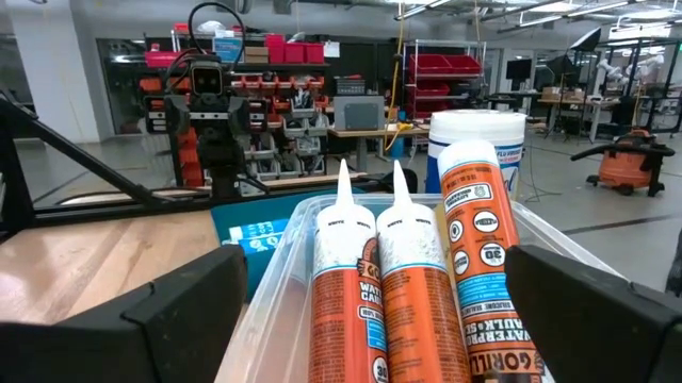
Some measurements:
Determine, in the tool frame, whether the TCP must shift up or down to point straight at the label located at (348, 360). down
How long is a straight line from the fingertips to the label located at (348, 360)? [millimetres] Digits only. 114
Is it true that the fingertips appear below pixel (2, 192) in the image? yes
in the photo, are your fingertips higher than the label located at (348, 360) yes
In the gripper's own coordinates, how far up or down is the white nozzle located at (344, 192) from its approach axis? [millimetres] 41 down
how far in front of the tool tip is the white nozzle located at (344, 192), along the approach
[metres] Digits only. 0.167
